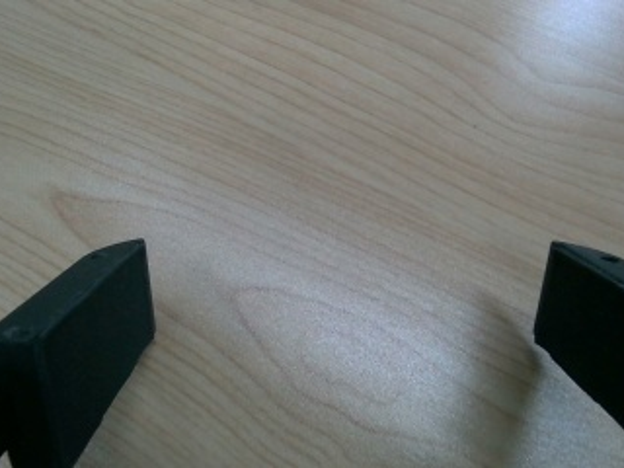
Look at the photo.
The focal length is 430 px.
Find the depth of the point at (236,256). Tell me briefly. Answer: About 10.8 cm.
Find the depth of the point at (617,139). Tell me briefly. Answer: About 13.4 cm.
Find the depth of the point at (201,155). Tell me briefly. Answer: About 12.3 cm.
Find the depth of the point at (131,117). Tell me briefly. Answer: About 12.8 cm.
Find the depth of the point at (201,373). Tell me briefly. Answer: About 9.4 cm.
